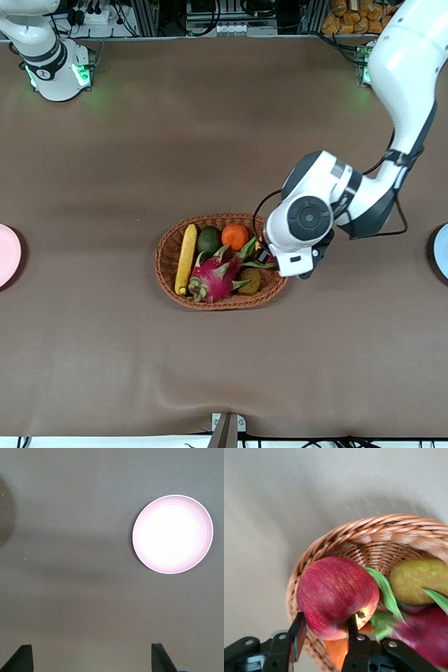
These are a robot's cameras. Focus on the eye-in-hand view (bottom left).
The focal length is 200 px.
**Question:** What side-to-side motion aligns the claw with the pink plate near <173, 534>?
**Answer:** 186 mm right.

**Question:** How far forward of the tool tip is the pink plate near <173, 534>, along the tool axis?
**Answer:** 357 mm.

